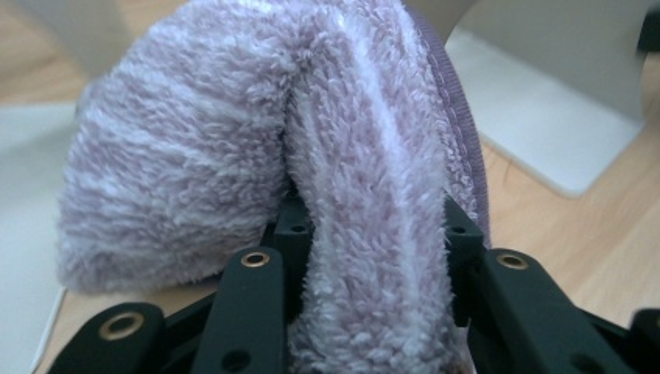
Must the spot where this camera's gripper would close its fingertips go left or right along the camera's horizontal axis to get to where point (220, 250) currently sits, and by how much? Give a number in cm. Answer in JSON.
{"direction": "left", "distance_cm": 4.0}

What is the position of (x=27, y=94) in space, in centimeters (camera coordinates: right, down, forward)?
(-15.7, -4.8, 17.4)

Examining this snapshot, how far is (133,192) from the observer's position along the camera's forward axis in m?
0.082

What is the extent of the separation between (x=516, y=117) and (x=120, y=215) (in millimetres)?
196

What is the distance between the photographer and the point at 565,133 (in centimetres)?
18.5

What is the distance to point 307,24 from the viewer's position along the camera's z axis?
78 millimetres

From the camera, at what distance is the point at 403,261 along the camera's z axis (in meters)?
0.065

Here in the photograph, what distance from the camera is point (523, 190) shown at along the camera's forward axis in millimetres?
157

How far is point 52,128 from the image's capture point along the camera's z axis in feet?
0.528

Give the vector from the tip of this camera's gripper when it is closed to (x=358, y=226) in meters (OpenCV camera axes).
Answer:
(-0.004, 0.001, -0.045)

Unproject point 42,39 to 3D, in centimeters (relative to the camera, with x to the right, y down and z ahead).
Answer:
(-17.5, -9.0, 20.5)

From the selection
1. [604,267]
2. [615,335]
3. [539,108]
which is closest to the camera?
[615,335]

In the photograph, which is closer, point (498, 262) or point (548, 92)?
point (498, 262)

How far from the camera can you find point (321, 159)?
7.5cm

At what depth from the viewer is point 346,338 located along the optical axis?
0.063 m

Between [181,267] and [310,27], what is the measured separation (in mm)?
72

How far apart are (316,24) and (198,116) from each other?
0.035 meters

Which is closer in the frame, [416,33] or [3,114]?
[416,33]

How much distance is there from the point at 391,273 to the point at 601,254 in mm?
124

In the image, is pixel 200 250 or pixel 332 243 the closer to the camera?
pixel 332 243

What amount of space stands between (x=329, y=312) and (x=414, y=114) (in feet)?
0.154

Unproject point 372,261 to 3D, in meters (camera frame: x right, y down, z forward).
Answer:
(0.008, 0.014, 0.066)

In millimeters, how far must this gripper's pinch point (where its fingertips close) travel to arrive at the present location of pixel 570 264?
92

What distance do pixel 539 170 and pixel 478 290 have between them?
12.4 cm

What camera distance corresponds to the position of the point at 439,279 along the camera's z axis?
0.069m

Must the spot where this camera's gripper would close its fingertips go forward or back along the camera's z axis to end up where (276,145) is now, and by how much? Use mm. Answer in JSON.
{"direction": "back", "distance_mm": 28}

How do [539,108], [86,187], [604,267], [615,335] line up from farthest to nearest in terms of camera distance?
[539,108] > [604,267] > [86,187] > [615,335]
